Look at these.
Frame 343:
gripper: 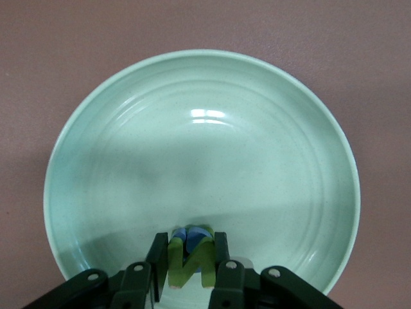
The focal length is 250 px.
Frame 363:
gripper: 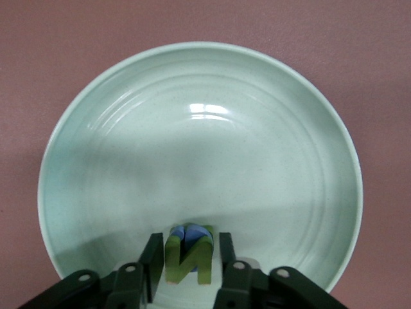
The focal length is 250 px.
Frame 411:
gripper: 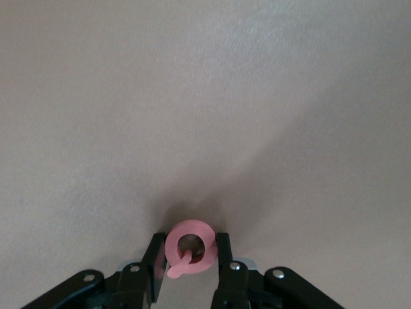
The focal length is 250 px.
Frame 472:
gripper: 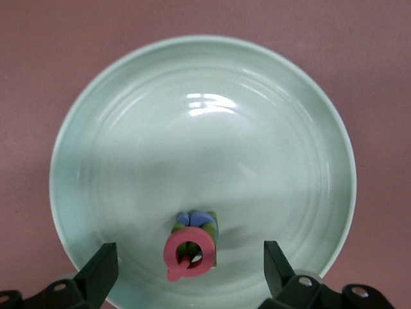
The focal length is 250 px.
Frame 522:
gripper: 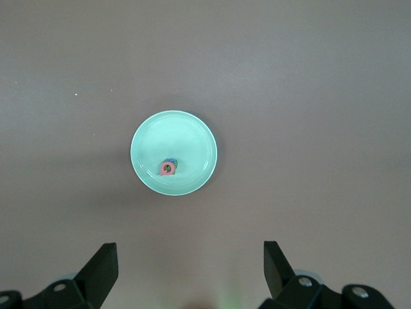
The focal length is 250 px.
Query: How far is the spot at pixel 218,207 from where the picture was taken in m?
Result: 0.619
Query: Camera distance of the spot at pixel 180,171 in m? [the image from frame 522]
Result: 0.599
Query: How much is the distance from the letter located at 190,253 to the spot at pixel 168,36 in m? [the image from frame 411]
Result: 0.132
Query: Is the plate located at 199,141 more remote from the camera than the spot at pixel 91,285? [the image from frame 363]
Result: yes
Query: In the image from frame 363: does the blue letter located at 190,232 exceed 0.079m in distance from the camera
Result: yes
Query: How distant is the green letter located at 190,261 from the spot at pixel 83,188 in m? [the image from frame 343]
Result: 0.087
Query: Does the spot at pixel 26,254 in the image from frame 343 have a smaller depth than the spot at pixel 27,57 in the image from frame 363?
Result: no
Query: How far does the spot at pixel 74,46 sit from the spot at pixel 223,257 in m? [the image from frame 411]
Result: 0.148
